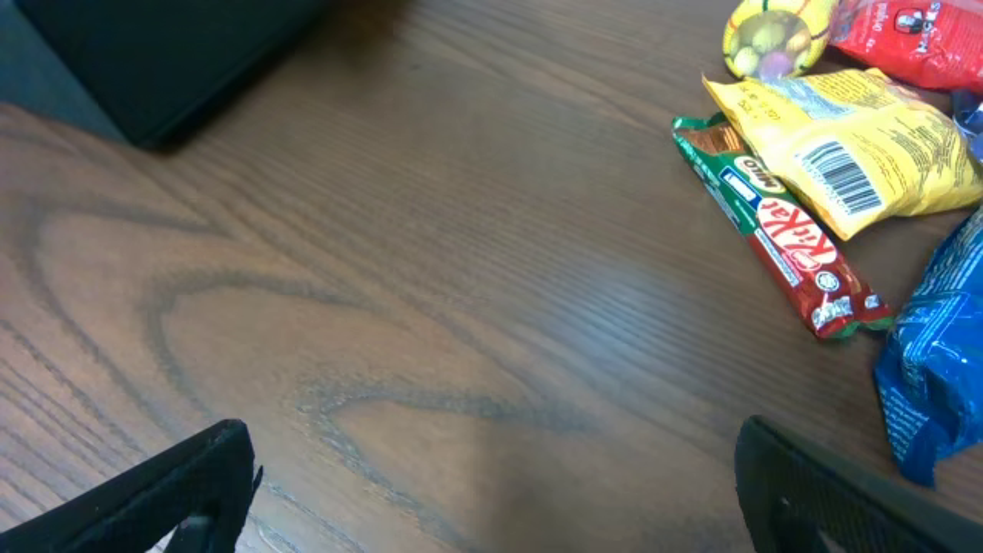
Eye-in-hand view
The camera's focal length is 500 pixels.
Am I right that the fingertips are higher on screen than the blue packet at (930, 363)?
No.

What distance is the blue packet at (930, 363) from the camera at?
Roughly 17.1cm.

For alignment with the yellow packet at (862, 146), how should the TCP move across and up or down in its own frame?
Right by 17.1cm, up by 3.1cm.

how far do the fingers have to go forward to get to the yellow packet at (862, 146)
Roughly 15.9cm.

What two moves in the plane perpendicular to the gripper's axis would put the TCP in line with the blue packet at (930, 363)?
Right by 15.3cm, down by 2.8cm.

